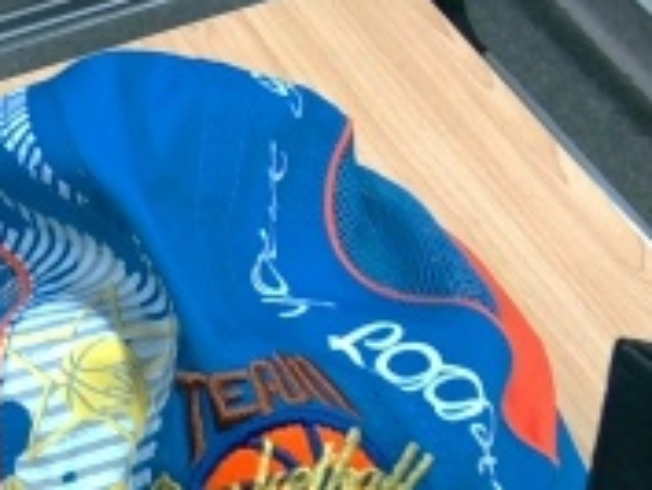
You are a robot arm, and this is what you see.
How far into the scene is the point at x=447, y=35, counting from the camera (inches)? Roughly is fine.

I'd say 24 in.

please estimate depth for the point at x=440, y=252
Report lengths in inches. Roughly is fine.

About 7 in.

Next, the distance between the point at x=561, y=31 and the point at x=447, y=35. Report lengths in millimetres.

Estimated: 1100 mm.

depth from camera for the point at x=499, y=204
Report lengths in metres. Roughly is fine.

The camera is 0.53 m from the point at x=499, y=204.

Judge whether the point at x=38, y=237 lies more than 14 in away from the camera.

no

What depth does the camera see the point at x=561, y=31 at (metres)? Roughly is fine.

About 1.62 m from the camera.

